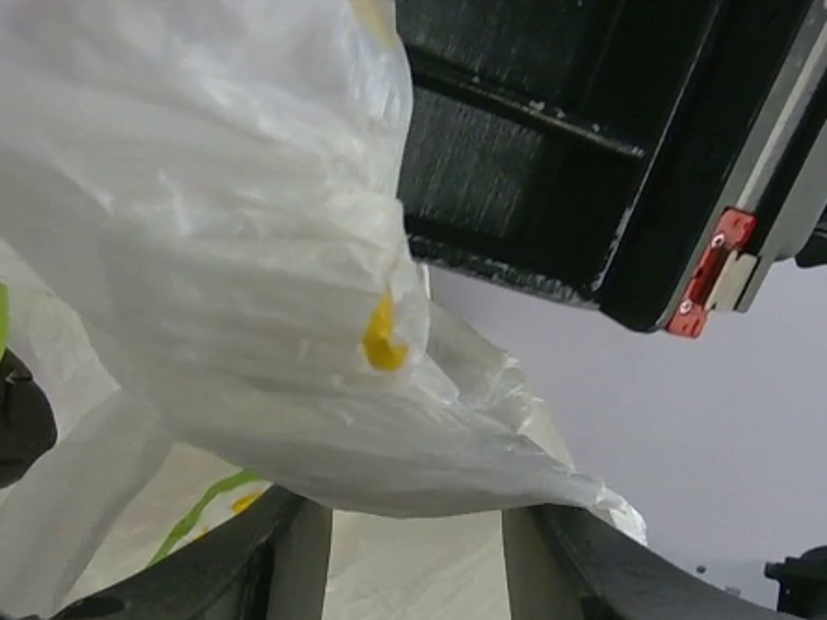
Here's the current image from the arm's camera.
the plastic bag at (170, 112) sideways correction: Left by 0.9 inches
